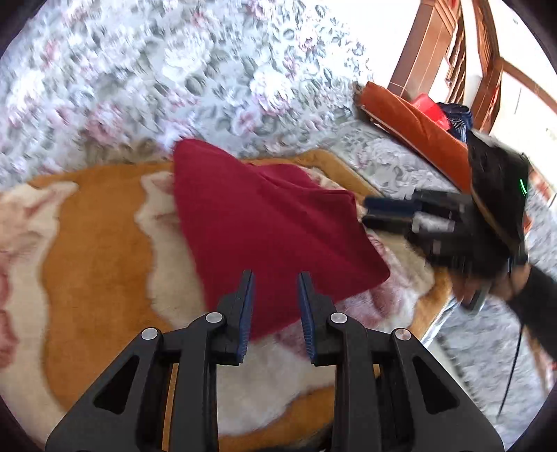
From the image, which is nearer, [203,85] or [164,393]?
[164,393]

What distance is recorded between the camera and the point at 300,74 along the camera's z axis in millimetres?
451

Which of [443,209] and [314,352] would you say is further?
[443,209]

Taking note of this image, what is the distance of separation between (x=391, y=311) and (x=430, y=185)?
13.15 inches

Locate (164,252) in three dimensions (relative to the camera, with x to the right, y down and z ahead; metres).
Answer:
(-0.116, 0.027, 0.201)

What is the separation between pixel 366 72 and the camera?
1.754ft

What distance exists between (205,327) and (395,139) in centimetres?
63.8

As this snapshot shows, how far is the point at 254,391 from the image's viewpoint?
5.20 inches

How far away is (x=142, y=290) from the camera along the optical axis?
0.16 metres

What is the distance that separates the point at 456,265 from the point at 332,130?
1.733 ft

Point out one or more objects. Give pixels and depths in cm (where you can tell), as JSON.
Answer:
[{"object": "orange cushion", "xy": [417, 128], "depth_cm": 41.5}, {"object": "dark red cloth", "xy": [268, 222]}, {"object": "floral bedspread", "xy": [173, 70], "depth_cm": 30.2}]

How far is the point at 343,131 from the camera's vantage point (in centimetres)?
54.6

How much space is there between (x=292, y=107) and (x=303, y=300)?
503 millimetres

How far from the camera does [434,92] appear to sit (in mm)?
1025

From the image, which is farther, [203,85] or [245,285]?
[203,85]

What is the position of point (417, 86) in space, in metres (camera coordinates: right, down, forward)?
(0.916, -0.911, 0.930)

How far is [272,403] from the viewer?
128 mm

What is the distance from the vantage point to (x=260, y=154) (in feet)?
1.58
